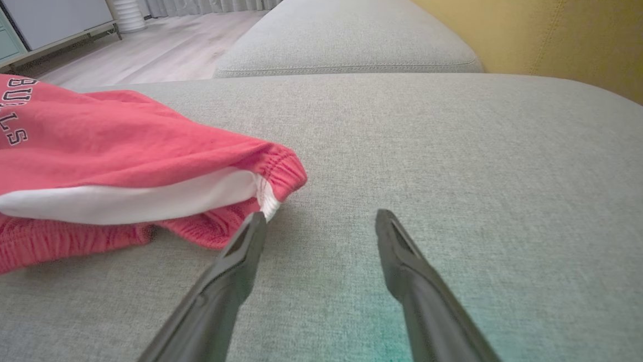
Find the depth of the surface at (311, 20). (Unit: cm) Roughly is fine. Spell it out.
sixty-eight centimetres

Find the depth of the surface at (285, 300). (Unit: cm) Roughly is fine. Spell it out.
thirteen centimetres

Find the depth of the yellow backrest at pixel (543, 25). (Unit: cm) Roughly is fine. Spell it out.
forty-four centimetres

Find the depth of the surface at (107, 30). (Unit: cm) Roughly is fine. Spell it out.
two hundred fifty-nine centimetres

